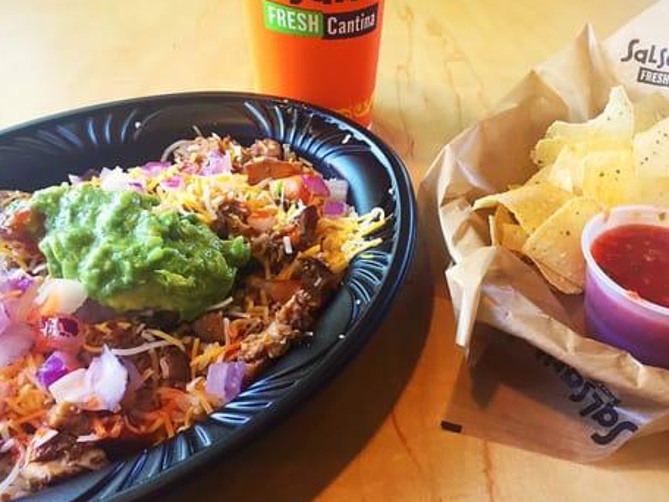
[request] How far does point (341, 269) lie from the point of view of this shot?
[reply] 17.2 in from the camera.
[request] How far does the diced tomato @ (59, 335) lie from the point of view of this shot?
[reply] 15.6 in from the camera.
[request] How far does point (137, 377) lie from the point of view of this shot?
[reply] 15.5 in from the camera.
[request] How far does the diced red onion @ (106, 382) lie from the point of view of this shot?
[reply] 15.2 in from the camera.
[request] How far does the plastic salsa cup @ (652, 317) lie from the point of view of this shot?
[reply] 15.9 in from the camera.
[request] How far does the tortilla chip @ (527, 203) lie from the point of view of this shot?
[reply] 18.0 in from the camera.
